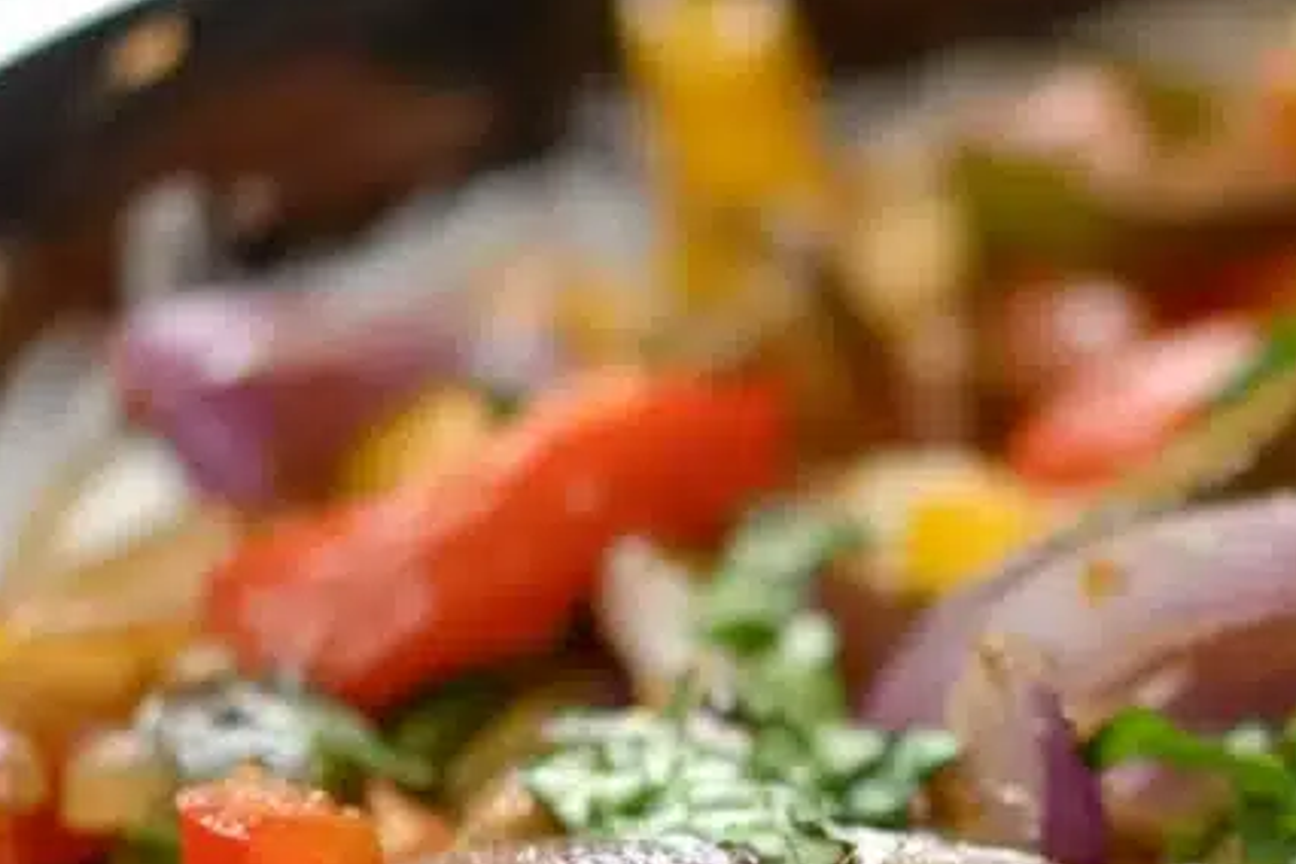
What's the distance to the red onion slice near <1248, 591> from the camera position? Use a full sentence. Answer: The distance from the camera to the red onion slice near <1248, 591> comes out to 392 mm.
Give me the direct distance from the red onion slice near <1248, 591> to the chopped cilantro near <689, 795>. Use a full sentence. Answer: The chopped cilantro near <689, 795> lies at a distance from the red onion slice near <1248, 591> of about 43 mm.
